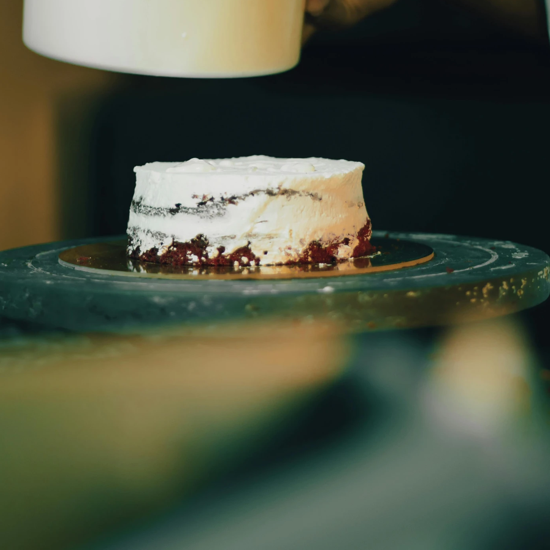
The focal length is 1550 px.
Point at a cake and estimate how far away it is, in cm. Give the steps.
Pixel: (249, 212)
Endpoints: (129, 212), (365, 211)
Span in pixels = √((365 - 129)² + (212 - 211)²) = 236 px
Actual span ≈ 13.3 cm
Distance from the camera = focal length · actual span / span in pixels = 1550 · 13.3 / 236 = 87.4 cm
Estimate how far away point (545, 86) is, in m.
1.312
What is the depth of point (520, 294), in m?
0.832
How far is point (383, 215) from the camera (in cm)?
128.1
